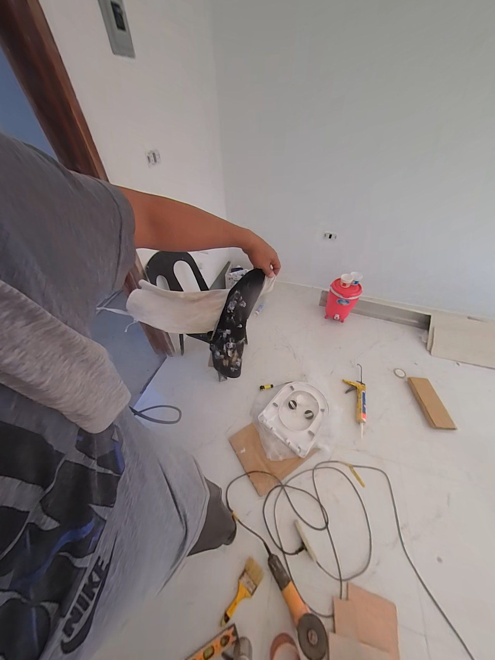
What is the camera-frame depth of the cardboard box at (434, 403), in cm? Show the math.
Opposite edges: (414, 377), (445, 430)
Actual size across the line of sight ≈ 40.7 cm
Size in the image = √((445 - 414)² + (430 - 377)²) = 61 px
Focal length ≈ 220 px
Depth = focal length · actual size / size in the image = 220 · 40.7 / 61 = 146.8 cm
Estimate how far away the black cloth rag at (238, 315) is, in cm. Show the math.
Opposite edges: (252, 269), (224, 378)
Actual size across the line of sight ≈ 35.3 cm
Size in the image = √((252 - 224)² + (378 - 269)²) = 113 px
Depth = focal length · actual size / size in the image = 220 · 35.3 / 113 = 68.7 cm
